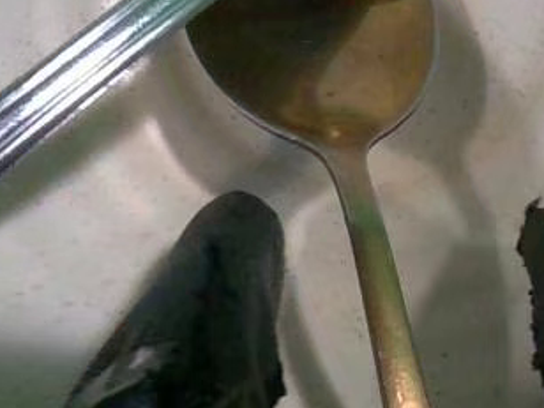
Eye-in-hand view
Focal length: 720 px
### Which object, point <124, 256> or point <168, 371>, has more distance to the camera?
point <124, 256>

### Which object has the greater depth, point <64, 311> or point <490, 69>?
point <490, 69>

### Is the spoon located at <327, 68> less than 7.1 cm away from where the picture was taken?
no

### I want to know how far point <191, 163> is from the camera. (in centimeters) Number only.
12.9

